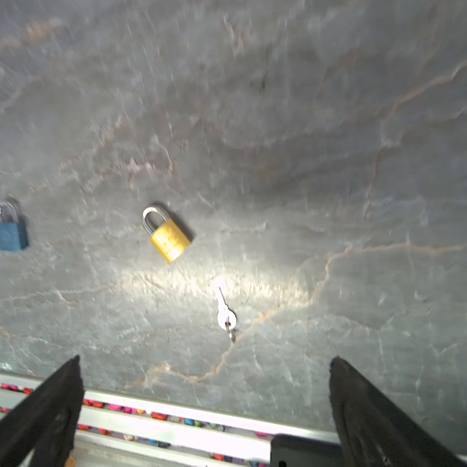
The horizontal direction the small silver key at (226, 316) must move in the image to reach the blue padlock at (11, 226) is left.
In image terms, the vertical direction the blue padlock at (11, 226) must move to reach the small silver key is down.
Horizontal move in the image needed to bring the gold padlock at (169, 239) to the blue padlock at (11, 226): left.
